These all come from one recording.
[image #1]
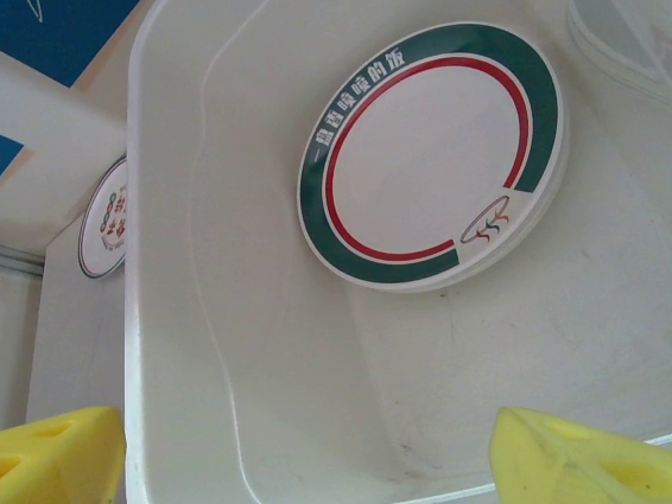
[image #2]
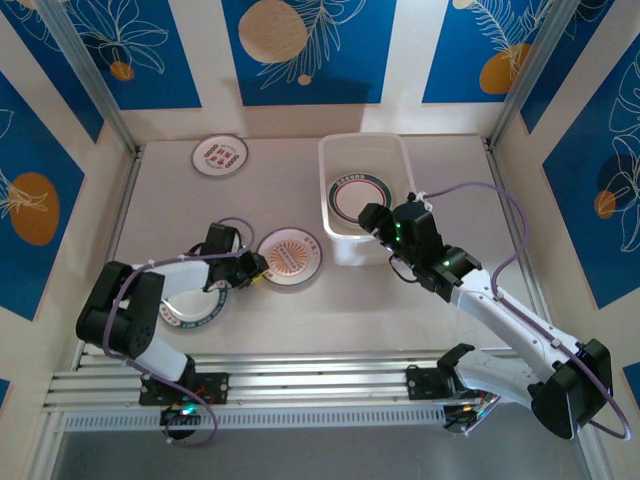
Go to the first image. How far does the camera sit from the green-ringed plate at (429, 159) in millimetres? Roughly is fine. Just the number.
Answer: 304
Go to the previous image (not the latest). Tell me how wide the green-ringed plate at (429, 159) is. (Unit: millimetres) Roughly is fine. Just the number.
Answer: 175
